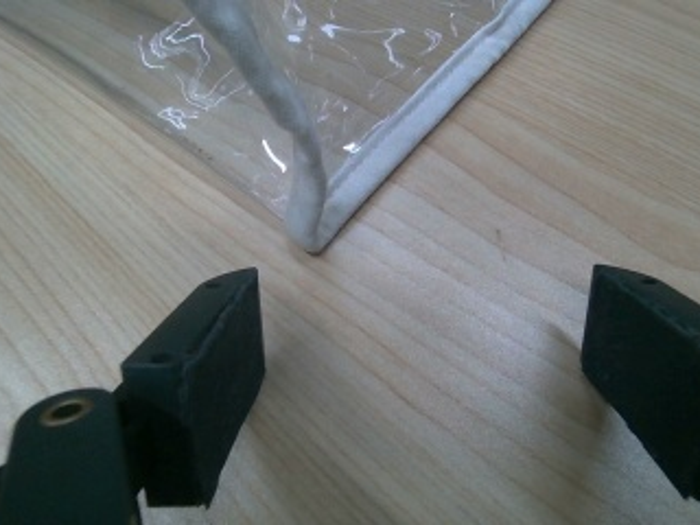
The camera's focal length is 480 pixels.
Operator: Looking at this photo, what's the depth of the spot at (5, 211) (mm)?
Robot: approximately 133mm
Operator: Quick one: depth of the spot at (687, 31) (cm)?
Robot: approximately 15.4cm
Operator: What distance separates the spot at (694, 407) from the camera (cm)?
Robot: approximately 6.0cm
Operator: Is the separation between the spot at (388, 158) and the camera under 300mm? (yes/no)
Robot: yes
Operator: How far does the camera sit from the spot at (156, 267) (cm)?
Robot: approximately 12.1cm
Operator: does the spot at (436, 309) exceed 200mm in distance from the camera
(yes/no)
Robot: no
